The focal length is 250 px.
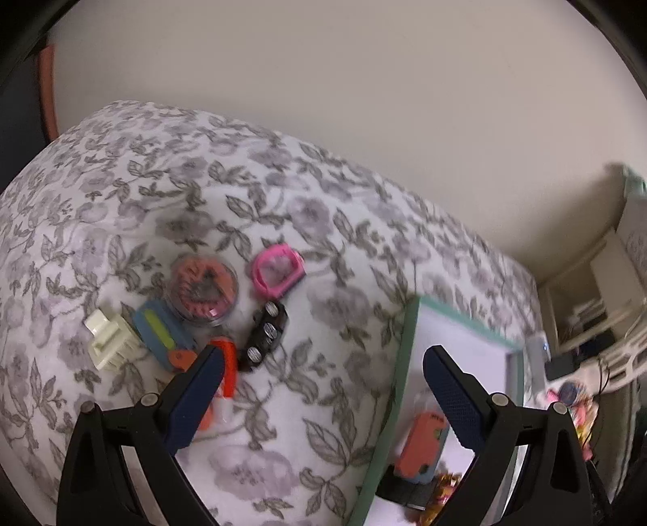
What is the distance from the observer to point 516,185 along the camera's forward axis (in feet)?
1.20

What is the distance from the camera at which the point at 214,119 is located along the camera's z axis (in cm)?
40.6

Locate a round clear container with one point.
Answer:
[203, 289]

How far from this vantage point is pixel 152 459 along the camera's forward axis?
0.04 m

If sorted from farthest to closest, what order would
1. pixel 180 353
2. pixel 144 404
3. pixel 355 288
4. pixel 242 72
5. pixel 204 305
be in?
pixel 242 72 > pixel 355 288 > pixel 204 305 > pixel 180 353 > pixel 144 404

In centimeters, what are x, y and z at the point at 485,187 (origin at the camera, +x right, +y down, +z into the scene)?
(32.6, -18.1, 39.6)

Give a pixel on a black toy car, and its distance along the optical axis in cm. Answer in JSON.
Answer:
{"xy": [265, 338], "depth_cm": 20.4}

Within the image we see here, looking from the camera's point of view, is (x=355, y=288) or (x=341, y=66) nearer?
(x=355, y=288)

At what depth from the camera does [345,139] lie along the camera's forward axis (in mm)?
419

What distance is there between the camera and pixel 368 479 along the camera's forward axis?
174 millimetres

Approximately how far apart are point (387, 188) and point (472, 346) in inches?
11.92

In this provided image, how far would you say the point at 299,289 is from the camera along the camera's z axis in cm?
27.1

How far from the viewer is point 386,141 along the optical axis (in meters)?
0.40

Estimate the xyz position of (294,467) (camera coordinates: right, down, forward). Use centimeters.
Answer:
(-2.5, 17.0, 17.5)

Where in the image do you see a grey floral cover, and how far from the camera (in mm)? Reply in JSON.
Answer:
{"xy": [162, 182], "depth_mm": 290}

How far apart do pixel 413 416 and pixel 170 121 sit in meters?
0.65

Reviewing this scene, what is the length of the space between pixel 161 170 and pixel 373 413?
436 mm

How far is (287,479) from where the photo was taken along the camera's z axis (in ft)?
0.55

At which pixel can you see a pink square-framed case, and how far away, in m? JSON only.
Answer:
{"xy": [277, 268], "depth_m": 0.275}

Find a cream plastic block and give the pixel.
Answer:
(108,338)

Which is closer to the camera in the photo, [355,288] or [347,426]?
[347,426]

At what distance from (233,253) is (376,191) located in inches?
10.55
